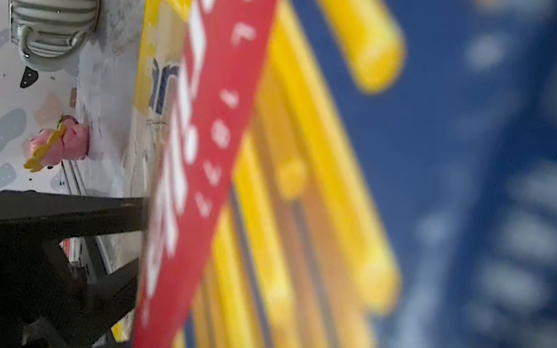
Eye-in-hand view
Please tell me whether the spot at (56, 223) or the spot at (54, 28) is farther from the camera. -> spot at (54, 28)
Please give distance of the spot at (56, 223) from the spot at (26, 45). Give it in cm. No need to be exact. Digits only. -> 28
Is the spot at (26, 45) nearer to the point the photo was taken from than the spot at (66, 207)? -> No
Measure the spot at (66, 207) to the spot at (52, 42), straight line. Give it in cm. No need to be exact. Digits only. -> 29
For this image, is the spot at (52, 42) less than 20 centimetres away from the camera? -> No
